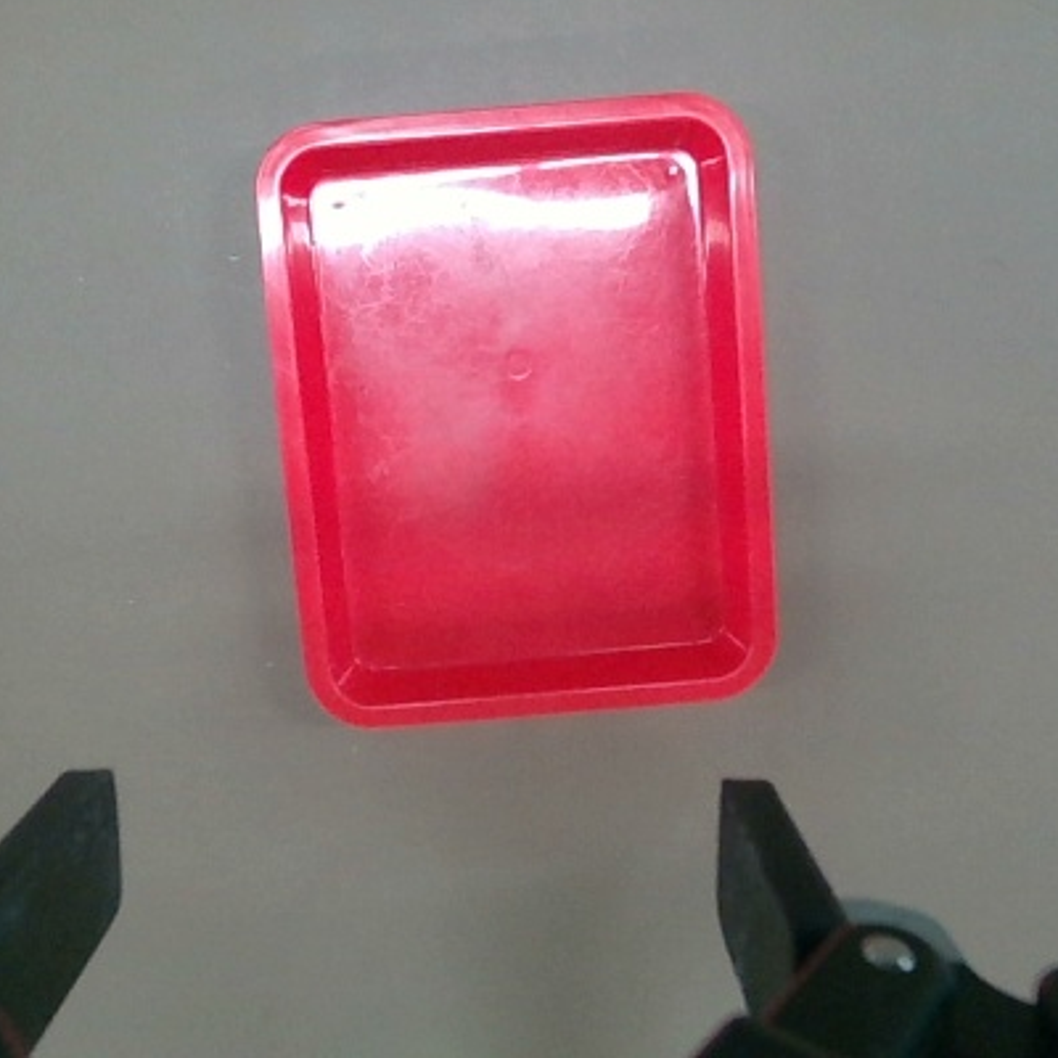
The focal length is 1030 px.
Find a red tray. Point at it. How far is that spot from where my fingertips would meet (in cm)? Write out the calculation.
Where the fingertips would meet: at (428, 800), depth: about 16.4 cm
Red tray: at (517, 292), depth: about 57.4 cm
Forward = object depth - fingertip depth = 57.4 - 16.4 = 41.0 cm
Right of the fingertips: about 2.3 cm
Down from the fingertips: about -13.5 cm
Distance = sqrt(forward^2 + right^2 + down^2) = sqrt(41.0^2 + 2.3^2 + (-13.5)^2) = 43.2 cm
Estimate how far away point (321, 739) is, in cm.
60.5
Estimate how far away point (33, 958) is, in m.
0.122
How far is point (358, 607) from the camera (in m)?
0.594
